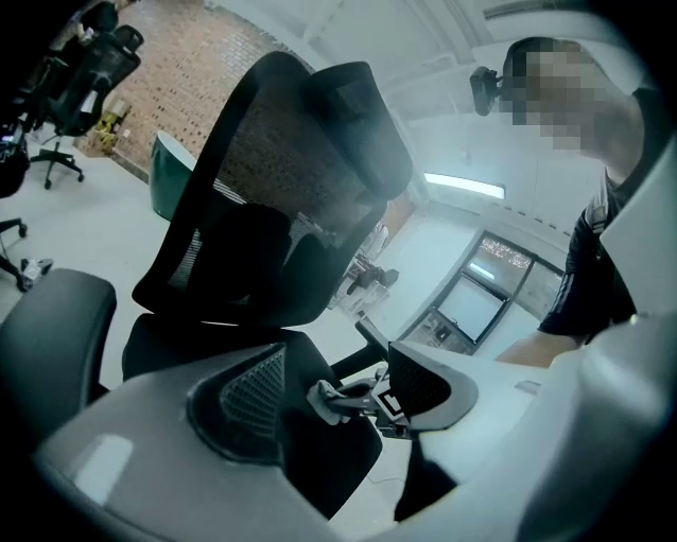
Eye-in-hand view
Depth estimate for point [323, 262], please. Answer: 43.1 centimetres
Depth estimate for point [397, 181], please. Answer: 39.0 centimetres
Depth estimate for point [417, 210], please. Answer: 301.3 centimetres
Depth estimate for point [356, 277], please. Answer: 259.2 centimetres
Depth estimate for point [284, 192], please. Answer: 28.3 centimetres
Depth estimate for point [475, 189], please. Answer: 148.8 centimetres
